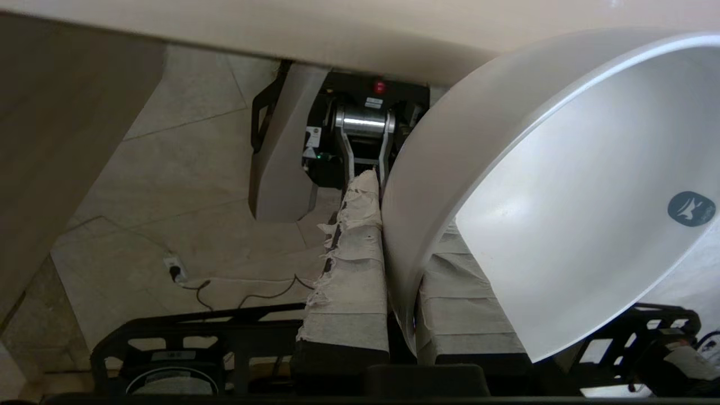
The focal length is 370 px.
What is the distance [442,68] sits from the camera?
0.194 metres

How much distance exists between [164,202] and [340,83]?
812 millimetres

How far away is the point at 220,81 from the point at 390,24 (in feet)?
3.314

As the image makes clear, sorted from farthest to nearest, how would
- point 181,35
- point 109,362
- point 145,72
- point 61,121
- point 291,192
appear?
point 291,192 > point 145,72 > point 61,121 > point 109,362 > point 181,35

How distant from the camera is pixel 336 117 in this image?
3.178 feet

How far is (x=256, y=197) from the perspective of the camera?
3.360 feet

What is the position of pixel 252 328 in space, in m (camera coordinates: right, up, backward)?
(-0.113, -0.127, -0.385)

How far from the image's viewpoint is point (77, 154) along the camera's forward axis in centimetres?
55.3

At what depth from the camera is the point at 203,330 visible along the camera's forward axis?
374 millimetres

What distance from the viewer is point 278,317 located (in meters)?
0.408

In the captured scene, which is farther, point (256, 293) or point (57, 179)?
point (256, 293)

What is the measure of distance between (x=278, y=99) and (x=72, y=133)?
452mm

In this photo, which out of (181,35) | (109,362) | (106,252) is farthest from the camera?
(106,252)

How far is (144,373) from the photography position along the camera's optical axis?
35.8cm

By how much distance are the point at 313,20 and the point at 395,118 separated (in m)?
0.872

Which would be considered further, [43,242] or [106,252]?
[106,252]

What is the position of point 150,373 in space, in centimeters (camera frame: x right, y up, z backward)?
(-20.6, -16.3, -35.7)

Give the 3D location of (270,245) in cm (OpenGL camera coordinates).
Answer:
(-36.5, -15.5, -149.6)

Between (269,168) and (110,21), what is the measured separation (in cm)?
82.9

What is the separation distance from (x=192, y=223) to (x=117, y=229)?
0.866ft

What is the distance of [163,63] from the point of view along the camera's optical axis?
97.7cm

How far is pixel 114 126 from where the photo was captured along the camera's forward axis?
2.230ft

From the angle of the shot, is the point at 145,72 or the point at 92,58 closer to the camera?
the point at 92,58
